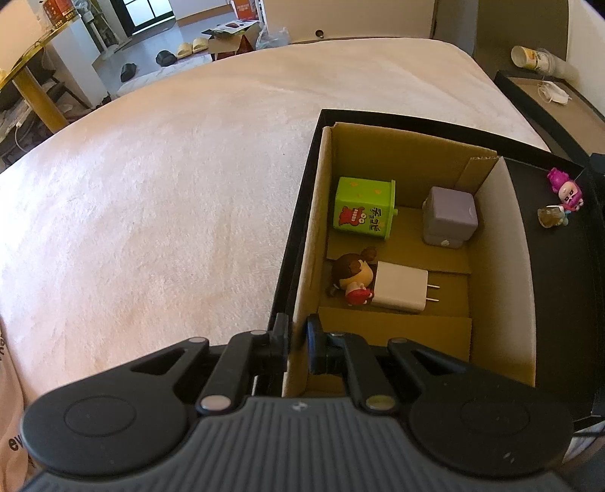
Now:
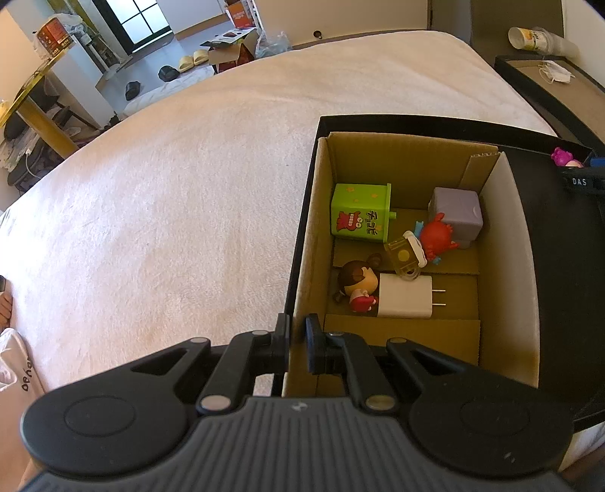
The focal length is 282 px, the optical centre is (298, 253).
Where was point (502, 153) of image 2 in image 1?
[500, 158]
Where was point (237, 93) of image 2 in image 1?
[237, 80]
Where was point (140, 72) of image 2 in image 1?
[137, 55]
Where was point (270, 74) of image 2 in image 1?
[271, 65]
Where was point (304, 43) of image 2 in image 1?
[305, 41]
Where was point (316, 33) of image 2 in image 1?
[318, 32]
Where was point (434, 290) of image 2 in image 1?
[429, 285]
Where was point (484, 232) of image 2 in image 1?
[478, 233]
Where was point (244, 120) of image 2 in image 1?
[242, 107]
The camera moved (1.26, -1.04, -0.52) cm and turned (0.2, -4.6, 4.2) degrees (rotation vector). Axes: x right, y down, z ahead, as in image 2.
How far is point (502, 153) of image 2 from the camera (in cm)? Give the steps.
In image 1: (500, 158)
Lens distortion: too large to triangulate
Depth ≈ 16.9 cm
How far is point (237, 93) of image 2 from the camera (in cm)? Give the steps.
In image 1: (237, 80)
Lens distortion: too large to triangulate
Depth ≈ 43.0 cm
